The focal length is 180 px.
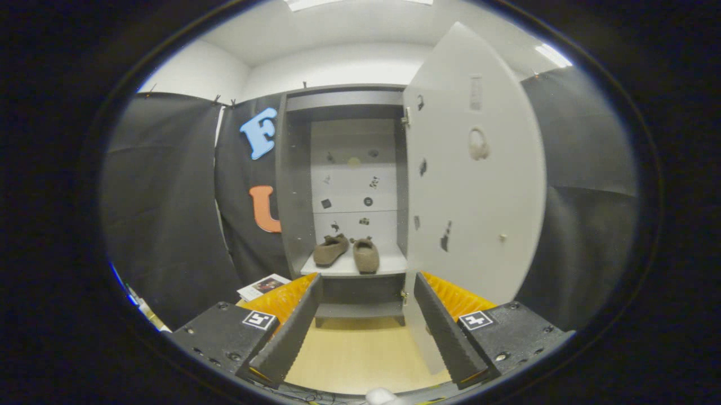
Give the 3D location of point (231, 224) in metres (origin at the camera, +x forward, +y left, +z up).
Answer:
(0.848, 0.796, -0.138)

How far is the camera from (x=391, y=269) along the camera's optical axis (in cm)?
53.5

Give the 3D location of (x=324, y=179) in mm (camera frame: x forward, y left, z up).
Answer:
(721, 170, 115)

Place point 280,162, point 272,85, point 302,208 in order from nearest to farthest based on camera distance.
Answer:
1. point 280,162
2. point 302,208
3. point 272,85

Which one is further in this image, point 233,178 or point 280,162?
point 233,178

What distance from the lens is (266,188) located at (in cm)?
86.8

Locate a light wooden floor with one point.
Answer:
(360, 354)

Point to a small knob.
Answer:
[502,238]

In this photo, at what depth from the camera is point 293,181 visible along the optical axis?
1.746 feet

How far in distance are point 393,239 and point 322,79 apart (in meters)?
1.156

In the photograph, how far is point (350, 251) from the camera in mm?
678

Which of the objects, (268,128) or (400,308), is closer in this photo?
(400,308)

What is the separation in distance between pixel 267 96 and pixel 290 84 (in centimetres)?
18.5

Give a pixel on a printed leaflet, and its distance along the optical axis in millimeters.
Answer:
(263, 286), 663 millimeters

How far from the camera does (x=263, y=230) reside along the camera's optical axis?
0.878 m

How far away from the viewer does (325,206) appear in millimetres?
735

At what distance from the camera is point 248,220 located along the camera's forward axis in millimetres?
867

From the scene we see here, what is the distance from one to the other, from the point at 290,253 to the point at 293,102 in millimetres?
521

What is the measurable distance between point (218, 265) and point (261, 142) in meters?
0.874

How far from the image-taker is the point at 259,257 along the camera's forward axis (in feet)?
2.904

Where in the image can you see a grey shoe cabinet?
[293,185]
